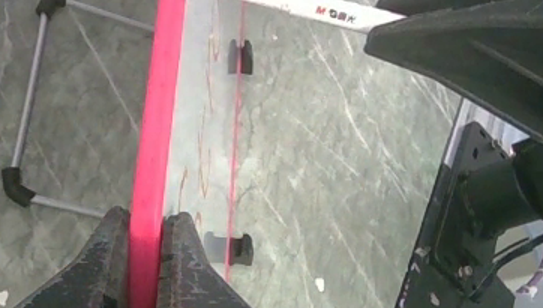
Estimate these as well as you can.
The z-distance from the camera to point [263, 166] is 51.1 cm.
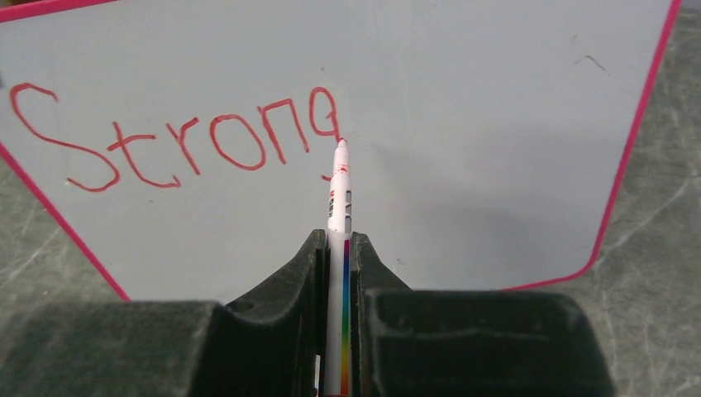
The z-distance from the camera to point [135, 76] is 20.5 cm.
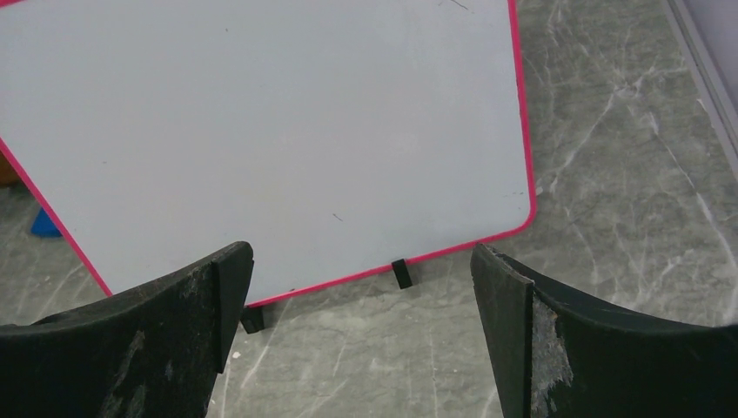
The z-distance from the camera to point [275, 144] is 31.4 cm.
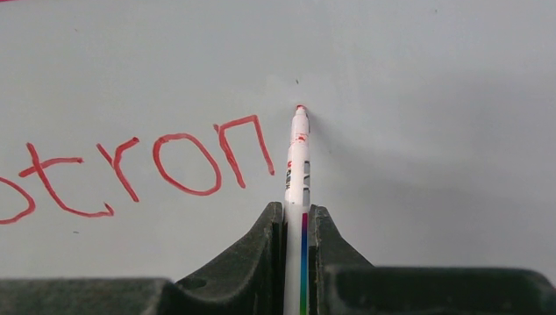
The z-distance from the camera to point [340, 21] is 16.9 cm.
